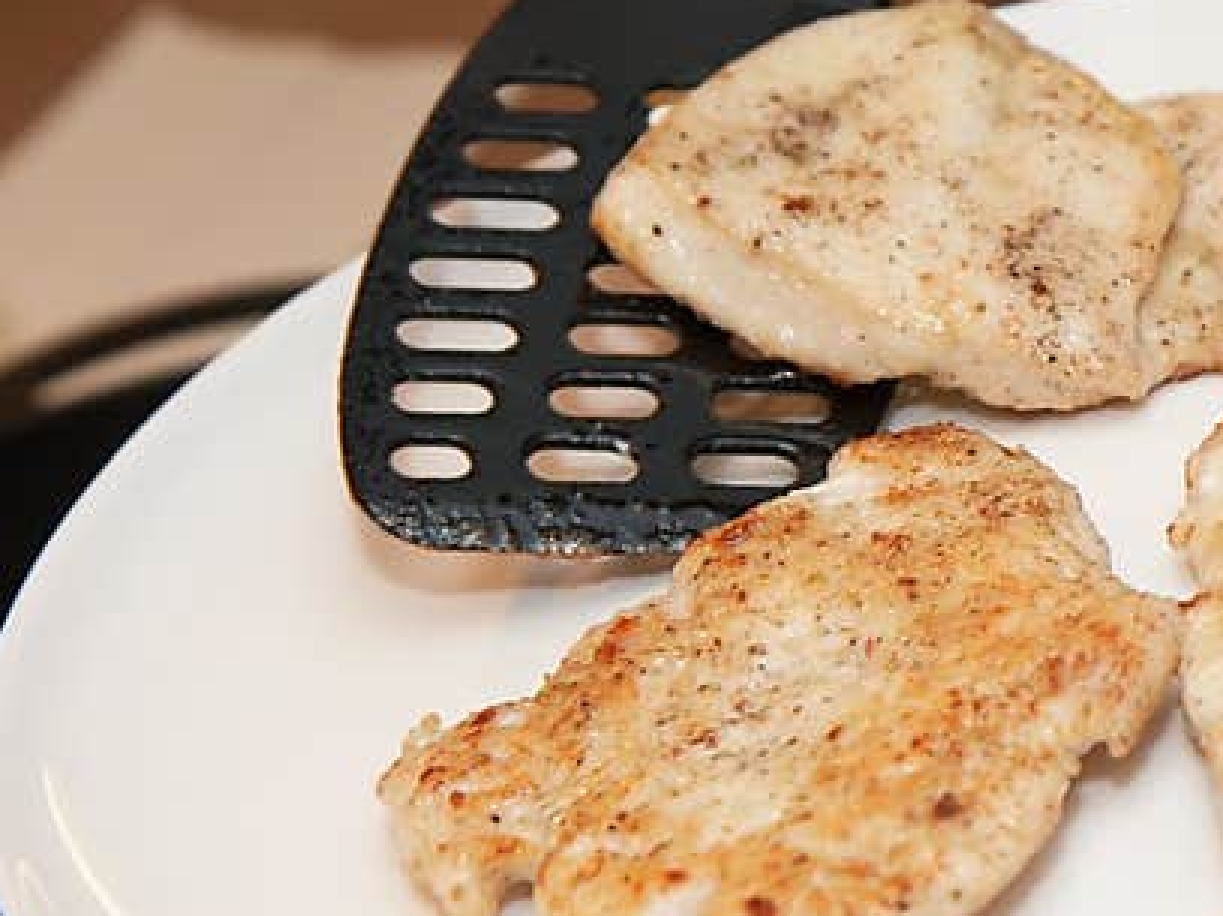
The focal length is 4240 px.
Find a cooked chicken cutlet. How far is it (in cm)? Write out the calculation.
Location: (800, 734)
Endpoints: (440, 908), (1119, 584)
Size in pixels = sqrt((1119 - 440)**2 + (908 - 584)**2) = 752 px
True size ~ 8.8 cm
Depth = focal length * true size / size in pixels = 4240 * 8.8 / 752 = 49.6 cm
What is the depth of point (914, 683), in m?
0.50
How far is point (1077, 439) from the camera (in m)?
0.56
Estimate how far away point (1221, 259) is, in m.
0.57
